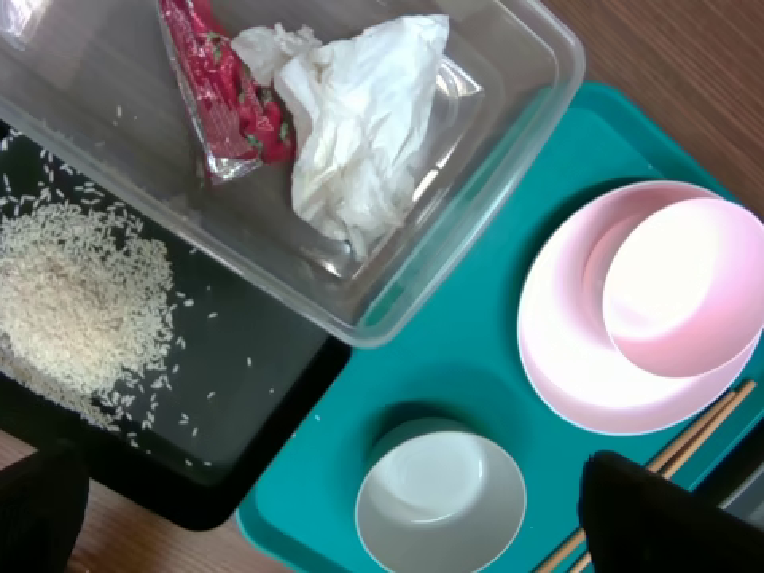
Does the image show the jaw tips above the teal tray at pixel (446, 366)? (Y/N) N
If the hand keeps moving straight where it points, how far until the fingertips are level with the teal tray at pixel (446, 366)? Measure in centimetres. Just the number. 24.9
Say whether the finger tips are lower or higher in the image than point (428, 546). higher
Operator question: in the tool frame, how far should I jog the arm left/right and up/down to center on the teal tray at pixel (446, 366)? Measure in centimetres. 8.2 right / 15.0 down
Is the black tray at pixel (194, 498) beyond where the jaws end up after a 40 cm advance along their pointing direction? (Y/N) N
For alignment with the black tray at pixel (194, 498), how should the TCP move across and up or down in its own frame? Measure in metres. 0.105 left / 0.238 down
